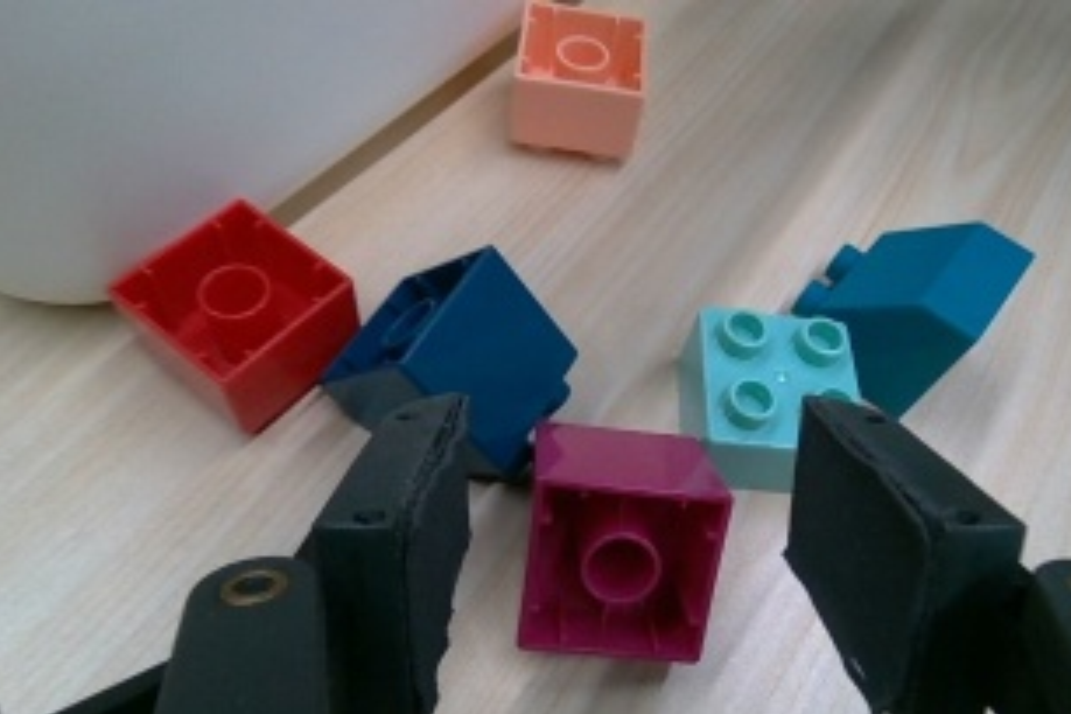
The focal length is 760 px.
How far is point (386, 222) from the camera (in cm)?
18.1
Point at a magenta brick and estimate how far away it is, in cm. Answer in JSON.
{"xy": [628, 523], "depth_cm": 10.4}
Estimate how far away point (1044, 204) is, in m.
0.214
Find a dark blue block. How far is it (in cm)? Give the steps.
Position in the image: (918, 292)
Endpoints: (856, 347), (977, 226)
Span in the image = √((977 - 856)² + (347 - 226)²) = 171 px
Actual span ≈ 3.6 cm
Depth = focal length · actual span / span in the image = 760 · 3.6 / 171 = 16.0 cm
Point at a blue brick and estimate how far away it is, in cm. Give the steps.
Position in the image: (764, 358)
Endpoints: (755, 489), (775, 315)
Span in the image = √((775 - 755)² + (489 - 315)²) = 175 px
Actual span ≈ 3.6 cm
Depth = focal length · actual span / span in the image = 760 · 3.6 / 175 = 15.6 cm
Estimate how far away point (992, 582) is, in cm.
6.9
